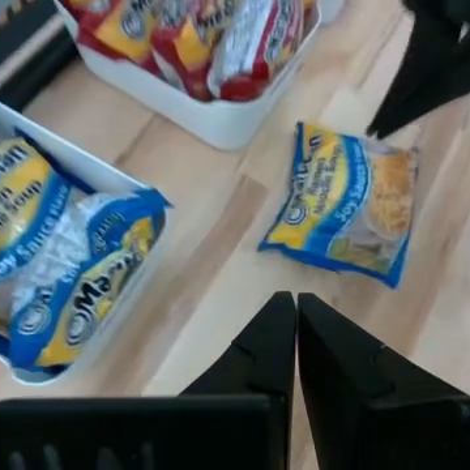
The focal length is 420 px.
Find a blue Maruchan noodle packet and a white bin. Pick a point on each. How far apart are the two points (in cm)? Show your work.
Blue Maruchan noodle packet: pixel (340, 230), depth ≈ 35.3 cm
White bin: pixel (223, 122), depth ≈ 35.2 cm
Offset across the image ≈ 13.2 cm
Depth offset = 35.3 - 35.2 = 0.1 cm
Straight-line distance = √(offset across the image² + depth offset²) = √(13.2² + 0.1²) = 13.2 cm
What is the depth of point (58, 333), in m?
0.219
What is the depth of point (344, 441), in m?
0.068
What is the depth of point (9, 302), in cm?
27.2
